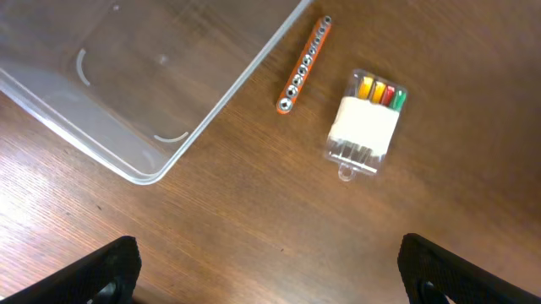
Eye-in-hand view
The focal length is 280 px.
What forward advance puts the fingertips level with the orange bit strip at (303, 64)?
10.1 in ahead.
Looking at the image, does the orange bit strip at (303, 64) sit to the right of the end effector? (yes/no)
yes
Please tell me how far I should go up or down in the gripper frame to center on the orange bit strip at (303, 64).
Go 1.0 in up.
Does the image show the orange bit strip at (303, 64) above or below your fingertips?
In the image, the orange bit strip at (303, 64) is above the fingertips.
